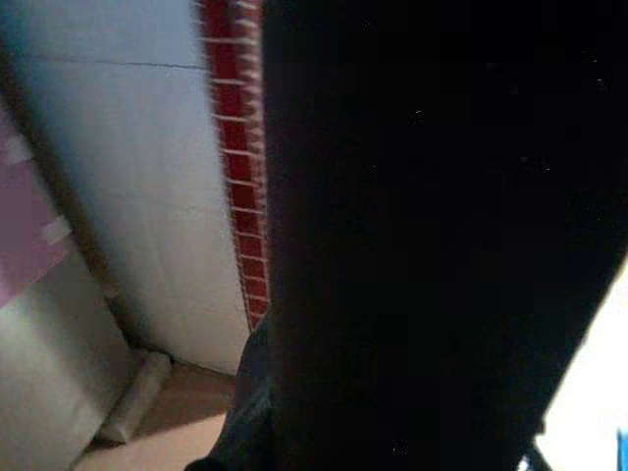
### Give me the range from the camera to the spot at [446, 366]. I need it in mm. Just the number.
66

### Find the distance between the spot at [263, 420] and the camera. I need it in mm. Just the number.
84

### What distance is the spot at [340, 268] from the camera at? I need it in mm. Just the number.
61

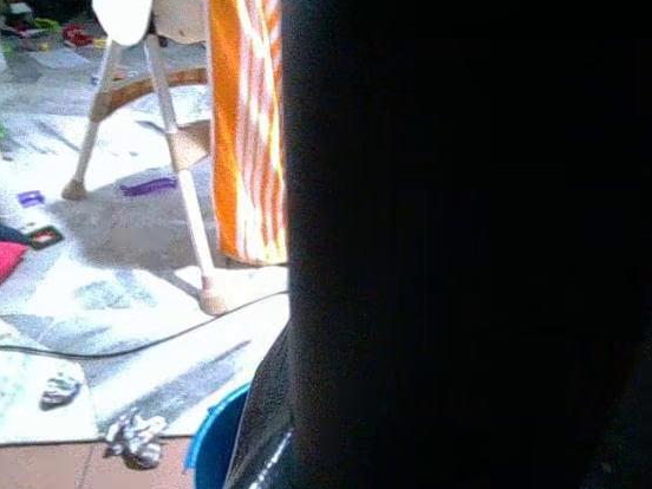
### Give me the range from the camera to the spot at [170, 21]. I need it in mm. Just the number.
965

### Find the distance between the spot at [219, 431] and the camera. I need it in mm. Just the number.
606

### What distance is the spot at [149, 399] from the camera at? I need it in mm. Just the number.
916

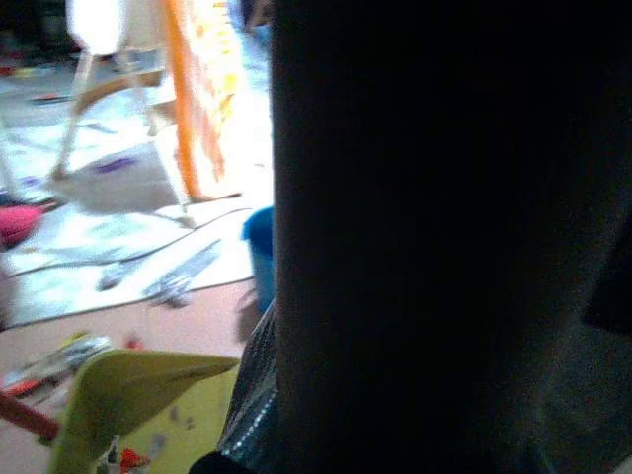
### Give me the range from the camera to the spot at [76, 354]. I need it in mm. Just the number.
947

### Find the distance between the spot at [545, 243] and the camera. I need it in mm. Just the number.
51

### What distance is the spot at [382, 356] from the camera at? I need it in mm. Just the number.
60

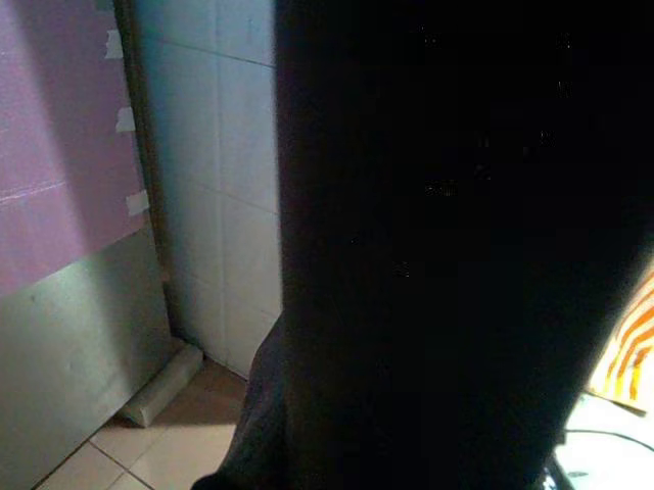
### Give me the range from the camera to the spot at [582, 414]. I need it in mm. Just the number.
1020

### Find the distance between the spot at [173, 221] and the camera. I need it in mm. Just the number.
817

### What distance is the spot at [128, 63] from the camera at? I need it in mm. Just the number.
623

